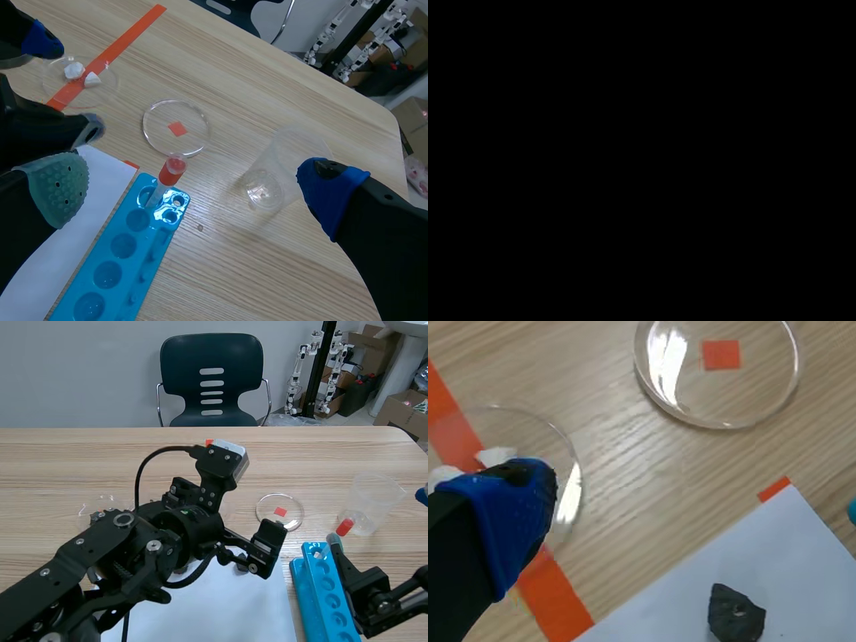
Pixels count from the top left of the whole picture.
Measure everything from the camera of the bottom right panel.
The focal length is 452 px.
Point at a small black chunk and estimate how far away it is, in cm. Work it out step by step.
Location: (734, 616)
Edges: (710, 601), (758, 639)
Size in the image = sqrt((758 - 710)**2 + (639 - 601)**2) = 61 px
Actual size ~ 2.6 cm
Distance = focal length * actual size / size in the image = 452 * 2.6 / 61 = 19.3 cm
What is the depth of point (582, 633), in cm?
19.1
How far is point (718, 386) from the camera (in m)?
0.243
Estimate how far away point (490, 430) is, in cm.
22.2
